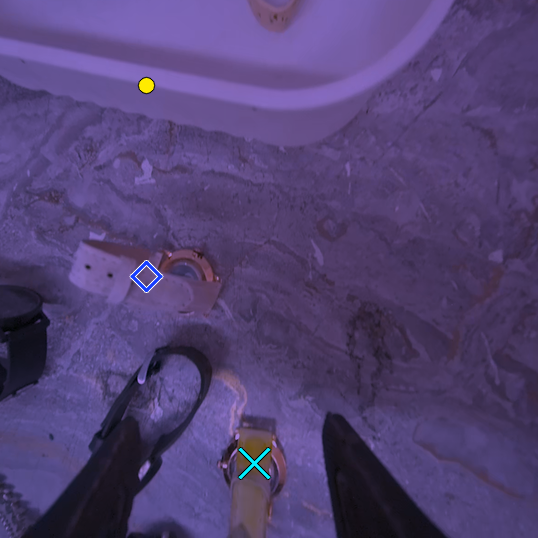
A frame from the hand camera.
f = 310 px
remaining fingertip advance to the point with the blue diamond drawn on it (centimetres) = 3.7
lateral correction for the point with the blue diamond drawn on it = left
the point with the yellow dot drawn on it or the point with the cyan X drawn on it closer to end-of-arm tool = point with the cyan X drawn on it
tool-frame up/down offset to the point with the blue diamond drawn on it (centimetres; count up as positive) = 3.1
